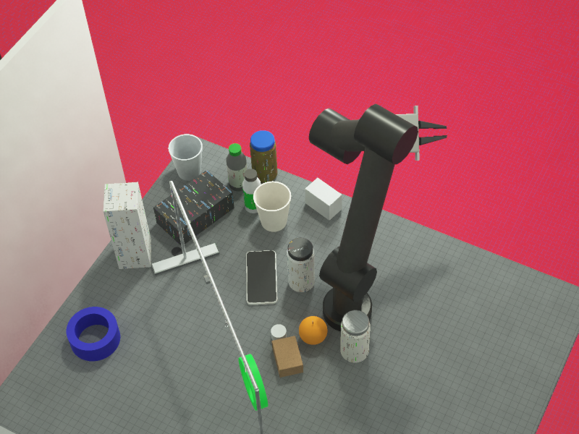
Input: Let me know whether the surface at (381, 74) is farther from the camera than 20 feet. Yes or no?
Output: no
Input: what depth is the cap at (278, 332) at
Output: 7.9 feet
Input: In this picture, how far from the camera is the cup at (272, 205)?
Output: 8.6 feet
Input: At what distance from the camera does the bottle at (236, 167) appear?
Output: 8.6 feet
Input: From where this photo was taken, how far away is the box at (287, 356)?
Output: 7.8 feet
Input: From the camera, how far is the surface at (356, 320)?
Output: 7.6 feet
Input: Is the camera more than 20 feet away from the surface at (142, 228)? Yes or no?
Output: no
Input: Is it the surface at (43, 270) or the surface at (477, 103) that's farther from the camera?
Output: the surface at (477, 103)
